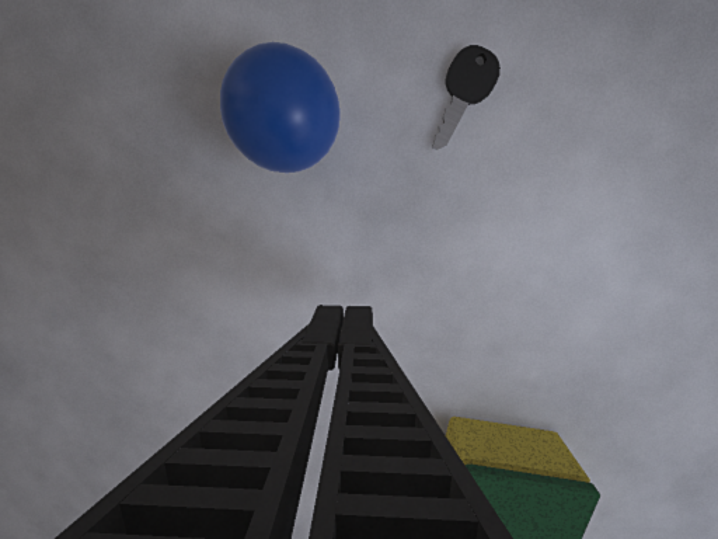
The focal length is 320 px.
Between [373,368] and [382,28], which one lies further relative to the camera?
[382,28]

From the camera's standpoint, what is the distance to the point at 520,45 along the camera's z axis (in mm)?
125

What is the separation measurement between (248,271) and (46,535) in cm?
25.4

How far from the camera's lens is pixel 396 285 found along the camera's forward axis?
15.5 centimetres

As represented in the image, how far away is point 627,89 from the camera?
0.416 ft

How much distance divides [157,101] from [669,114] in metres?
0.21

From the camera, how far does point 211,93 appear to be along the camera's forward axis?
0.451 feet

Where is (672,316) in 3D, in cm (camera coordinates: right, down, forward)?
(14.9, 2.2, 15.0)

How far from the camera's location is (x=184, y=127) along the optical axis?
0.466ft

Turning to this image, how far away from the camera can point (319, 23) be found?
0.13 meters

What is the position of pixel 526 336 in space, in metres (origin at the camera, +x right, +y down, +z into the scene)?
(0.083, 0.033, 0.158)

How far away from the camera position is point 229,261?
0.518ft

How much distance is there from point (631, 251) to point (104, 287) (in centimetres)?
25.9

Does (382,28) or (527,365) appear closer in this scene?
(382,28)

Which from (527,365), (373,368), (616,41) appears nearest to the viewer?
(373,368)

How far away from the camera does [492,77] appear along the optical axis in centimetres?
12.6

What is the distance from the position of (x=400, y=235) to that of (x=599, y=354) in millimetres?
116
